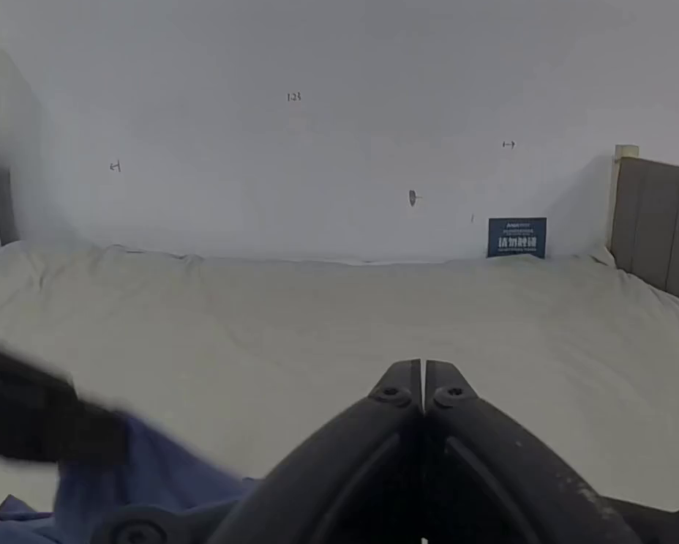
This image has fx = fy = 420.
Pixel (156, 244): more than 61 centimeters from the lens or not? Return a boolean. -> true
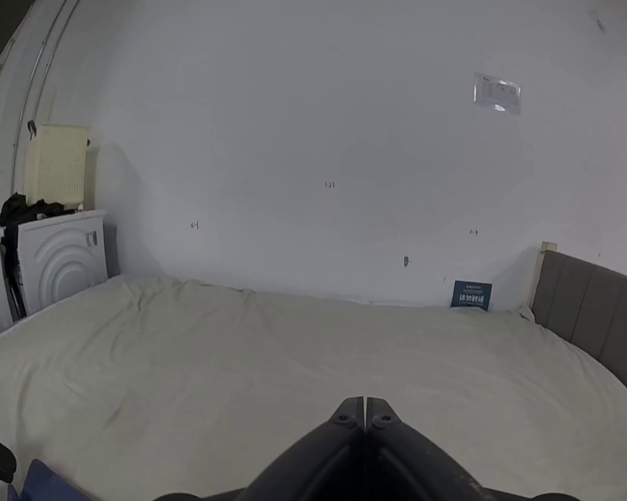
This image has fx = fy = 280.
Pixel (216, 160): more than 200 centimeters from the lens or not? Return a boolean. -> false
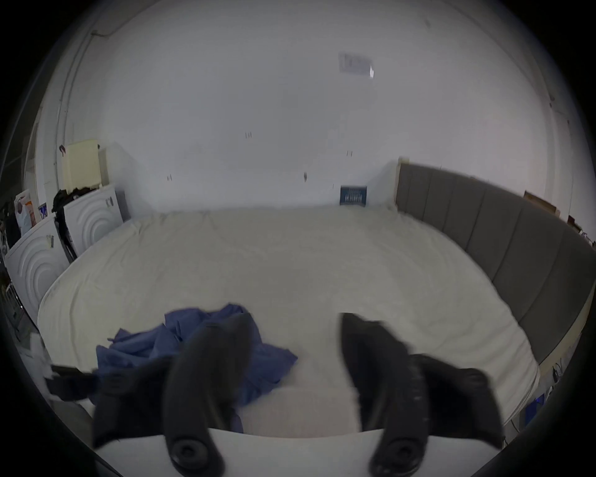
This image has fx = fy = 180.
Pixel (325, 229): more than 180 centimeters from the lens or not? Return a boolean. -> false
